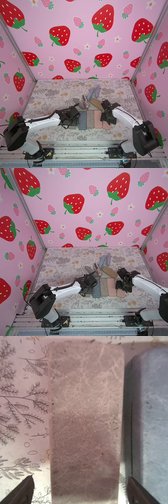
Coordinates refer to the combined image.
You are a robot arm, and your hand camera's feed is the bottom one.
Input: Can you measure the spot at (86, 462) to the brown-grey case located at (84, 419)?
a) 3.8cm
b) 7.2cm
Output: a)
Input: How far away does the brown-grey case located at (84, 419) sit from the point where this was shot?
a) 9.5cm
b) 4.9cm
c) 2.5cm
Output: a)
Input: How far from the camera would you say the spot at (132, 494) is?
a) 17.6cm
b) 8.8cm
Output: b)
